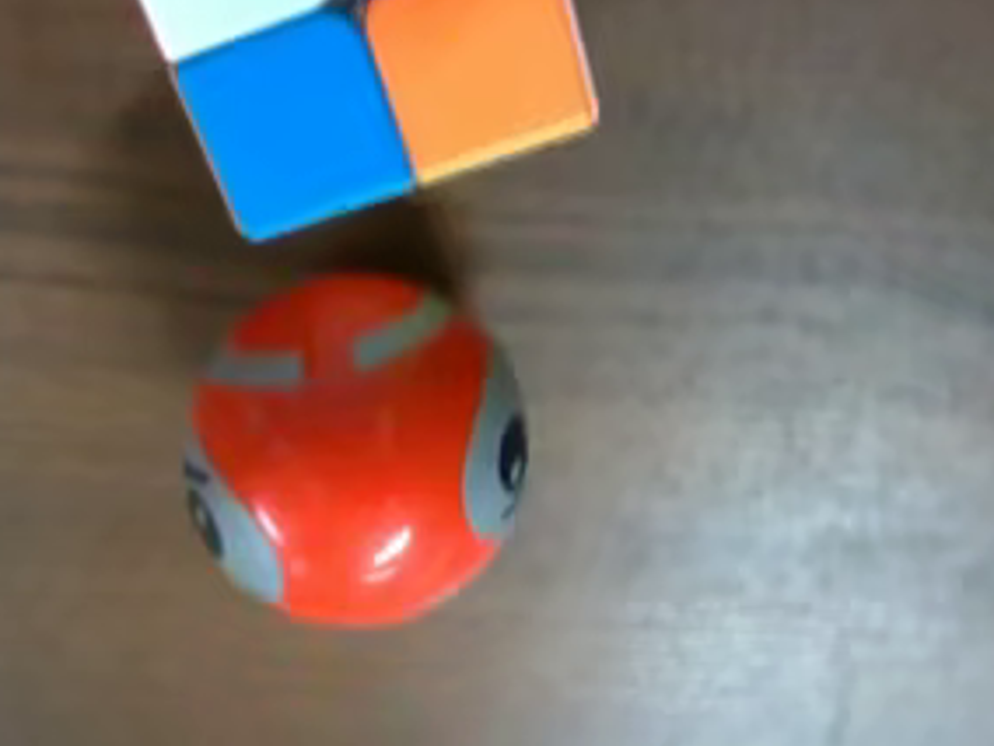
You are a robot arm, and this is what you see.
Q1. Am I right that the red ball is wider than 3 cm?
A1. Yes.

